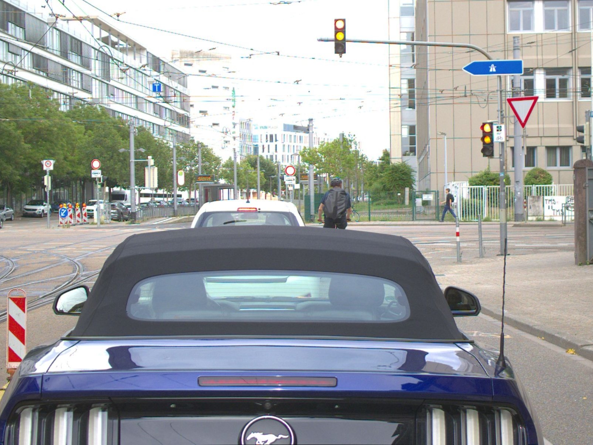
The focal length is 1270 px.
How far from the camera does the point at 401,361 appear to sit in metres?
4.16

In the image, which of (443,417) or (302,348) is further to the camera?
(302,348)

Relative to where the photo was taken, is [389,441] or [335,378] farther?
[335,378]

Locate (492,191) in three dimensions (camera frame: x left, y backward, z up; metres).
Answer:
(-11.40, -73.74, 1.77)

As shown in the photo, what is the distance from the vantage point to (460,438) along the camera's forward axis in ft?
12.3

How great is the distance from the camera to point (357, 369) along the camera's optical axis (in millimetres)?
4003

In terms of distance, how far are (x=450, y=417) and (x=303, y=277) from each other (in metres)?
1.10

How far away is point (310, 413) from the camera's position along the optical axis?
355 centimetres

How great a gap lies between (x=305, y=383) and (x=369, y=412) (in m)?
0.27

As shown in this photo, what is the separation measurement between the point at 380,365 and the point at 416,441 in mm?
484

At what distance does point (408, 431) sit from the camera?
368 centimetres

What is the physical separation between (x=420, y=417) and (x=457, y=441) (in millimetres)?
153

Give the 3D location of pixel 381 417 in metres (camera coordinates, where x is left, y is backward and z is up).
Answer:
(-0.24, -3.58, -0.55)

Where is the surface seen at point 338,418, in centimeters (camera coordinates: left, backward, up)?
(-12, -351, -54)

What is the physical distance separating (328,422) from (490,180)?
71299 millimetres

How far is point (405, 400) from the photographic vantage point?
364 cm

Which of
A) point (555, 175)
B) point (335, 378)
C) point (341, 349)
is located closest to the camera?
point (335, 378)

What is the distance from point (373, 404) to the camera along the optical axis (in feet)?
11.8

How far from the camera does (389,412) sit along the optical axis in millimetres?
3602

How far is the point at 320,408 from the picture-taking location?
354cm

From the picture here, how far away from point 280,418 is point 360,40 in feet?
87.1

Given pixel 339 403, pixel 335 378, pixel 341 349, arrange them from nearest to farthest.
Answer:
pixel 339 403
pixel 335 378
pixel 341 349

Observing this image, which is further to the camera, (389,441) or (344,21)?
(344,21)
